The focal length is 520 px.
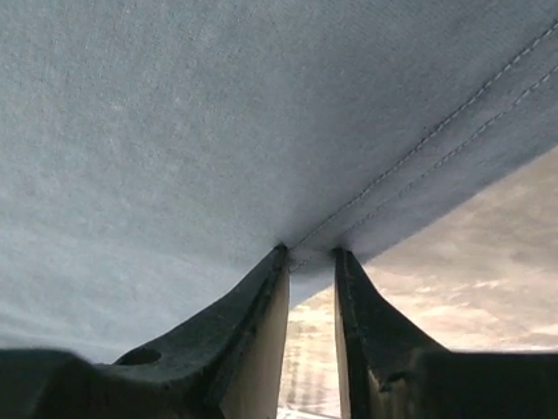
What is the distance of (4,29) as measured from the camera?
3.69 inches

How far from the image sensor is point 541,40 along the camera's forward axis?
0.07m

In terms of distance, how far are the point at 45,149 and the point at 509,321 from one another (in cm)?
15.2

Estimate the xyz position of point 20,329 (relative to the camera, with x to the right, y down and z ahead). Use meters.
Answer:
(-0.123, 0.057, 0.263)

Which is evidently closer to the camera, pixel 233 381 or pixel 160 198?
pixel 233 381

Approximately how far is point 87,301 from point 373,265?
12.2 cm

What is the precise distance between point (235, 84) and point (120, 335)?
0.610 ft

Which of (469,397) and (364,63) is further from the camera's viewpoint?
(364,63)

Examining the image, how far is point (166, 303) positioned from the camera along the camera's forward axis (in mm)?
202

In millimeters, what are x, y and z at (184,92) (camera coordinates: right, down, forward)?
(-18, -22, 100)

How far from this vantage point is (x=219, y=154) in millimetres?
115

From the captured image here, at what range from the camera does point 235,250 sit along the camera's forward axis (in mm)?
153

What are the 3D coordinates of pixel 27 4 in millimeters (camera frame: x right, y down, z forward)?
(-41, -33, 88)

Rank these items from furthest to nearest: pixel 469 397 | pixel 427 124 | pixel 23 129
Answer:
1. pixel 23 129
2. pixel 427 124
3. pixel 469 397

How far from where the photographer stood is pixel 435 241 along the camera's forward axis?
0.13 meters

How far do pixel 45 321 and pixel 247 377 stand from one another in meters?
0.20

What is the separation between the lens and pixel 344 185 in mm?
116

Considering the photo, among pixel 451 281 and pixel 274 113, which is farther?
pixel 451 281

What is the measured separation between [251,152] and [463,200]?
48 millimetres

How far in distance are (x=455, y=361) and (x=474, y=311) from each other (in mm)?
152

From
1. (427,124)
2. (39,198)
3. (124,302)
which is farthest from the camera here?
(124,302)

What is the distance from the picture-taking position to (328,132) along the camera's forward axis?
0.335ft

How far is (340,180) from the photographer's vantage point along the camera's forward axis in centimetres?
11.5
